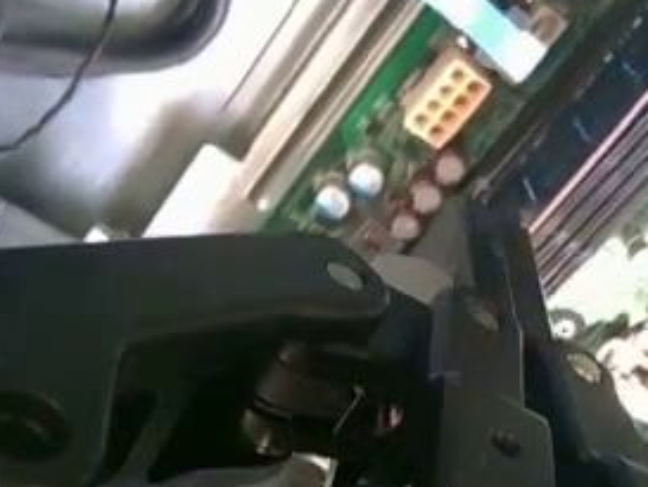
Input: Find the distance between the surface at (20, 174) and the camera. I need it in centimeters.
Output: That's 24.2 cm.
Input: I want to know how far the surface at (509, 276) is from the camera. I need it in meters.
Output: 0.136 m or so.
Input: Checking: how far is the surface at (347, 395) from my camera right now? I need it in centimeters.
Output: Looks like 11.1 cm.
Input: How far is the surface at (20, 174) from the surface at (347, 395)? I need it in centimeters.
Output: Around 15.6 cm, point to point.
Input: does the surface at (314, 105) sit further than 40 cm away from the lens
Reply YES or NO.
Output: NO
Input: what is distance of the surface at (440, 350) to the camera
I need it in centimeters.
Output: About 10.9 cm from the camera.
